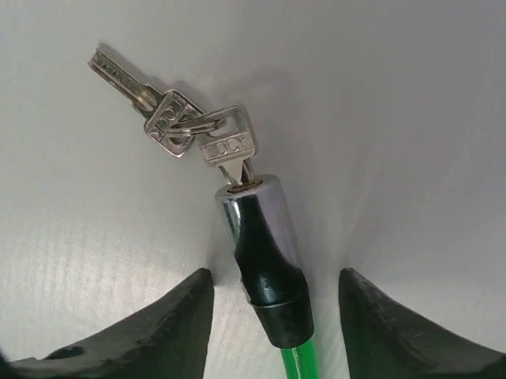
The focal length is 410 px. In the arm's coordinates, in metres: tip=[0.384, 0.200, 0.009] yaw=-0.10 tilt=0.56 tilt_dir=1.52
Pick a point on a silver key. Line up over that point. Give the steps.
Silver key: pixel (165, 109)
Spot straight below the gripper: (273, 276)
Offset right in the picture ≈ -0.033 m
Offset up in the picture ≈ 0.060 m
Picture right, in the arm's axes = (cos(yaw), sin(yaw)) = (cos(-0.10), sin(-0.10)) = (0.995, -0.100)
Picture up, in the arm's axes = (-sin(yaw), cos(yaw)) = (0.100, 0.995)
Move = offset right × picture right + offset up × picture up = -0.033 × (0.995, -0.100) + 0.060 × (0.100, 0.995) = (-0.027, 0.063) m
New position = tip + move = (0.384, 0.200) + (-0.027, 0.063) = (0.357, 0.263) m
Length of the move = √((-0.027)² + 0.063²) = 0.069 m
Lined up before the move (within 0.02 m)? 0.069 ≥ 0.02, so no
